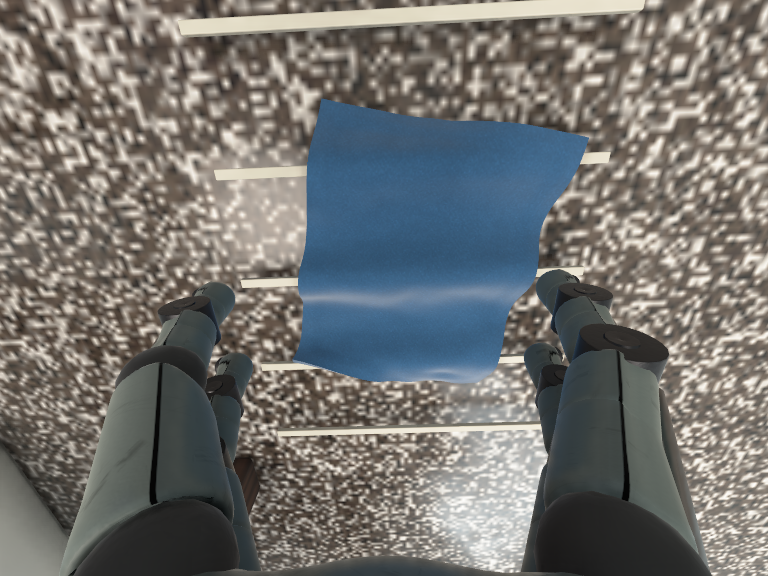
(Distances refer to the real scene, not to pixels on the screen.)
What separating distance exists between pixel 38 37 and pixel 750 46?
20.32 inches

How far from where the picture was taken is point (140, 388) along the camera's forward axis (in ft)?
0.198

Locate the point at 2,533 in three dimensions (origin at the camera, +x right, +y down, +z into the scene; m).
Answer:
(-0.470, 0.302, 0.357)

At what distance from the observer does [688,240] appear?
0.264 meters

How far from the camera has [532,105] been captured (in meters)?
0.225

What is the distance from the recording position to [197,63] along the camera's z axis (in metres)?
0.216

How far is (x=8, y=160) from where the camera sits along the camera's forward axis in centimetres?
24.1

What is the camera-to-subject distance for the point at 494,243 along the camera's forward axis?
25.0 centimetres

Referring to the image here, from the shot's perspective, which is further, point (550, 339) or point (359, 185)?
point (550, 339)

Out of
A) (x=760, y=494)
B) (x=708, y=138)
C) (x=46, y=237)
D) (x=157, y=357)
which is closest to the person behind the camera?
(x=157, y=357)

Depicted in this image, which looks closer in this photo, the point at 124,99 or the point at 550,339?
the point at 124,99

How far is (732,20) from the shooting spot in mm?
205

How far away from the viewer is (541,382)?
0.117 meters

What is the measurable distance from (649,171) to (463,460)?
0.363 metres

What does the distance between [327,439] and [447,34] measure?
41.5 cm

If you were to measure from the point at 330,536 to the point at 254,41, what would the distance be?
1.943 ft

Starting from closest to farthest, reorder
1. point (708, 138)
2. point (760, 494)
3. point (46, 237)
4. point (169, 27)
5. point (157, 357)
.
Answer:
1. point (157, 357)
2. point (169, 27)
3. point (708, 138)
4. point (46, 237)
5. point (760, 494)

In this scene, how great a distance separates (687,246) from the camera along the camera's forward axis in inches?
10.46

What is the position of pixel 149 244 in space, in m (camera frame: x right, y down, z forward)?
(-0.216, -0.040, 0.267)

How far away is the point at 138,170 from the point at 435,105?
0.250m

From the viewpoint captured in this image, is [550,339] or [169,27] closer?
[169,27]

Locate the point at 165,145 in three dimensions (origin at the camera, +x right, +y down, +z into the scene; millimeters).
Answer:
(-178, -116, 236)

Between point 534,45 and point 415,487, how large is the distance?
0.484m
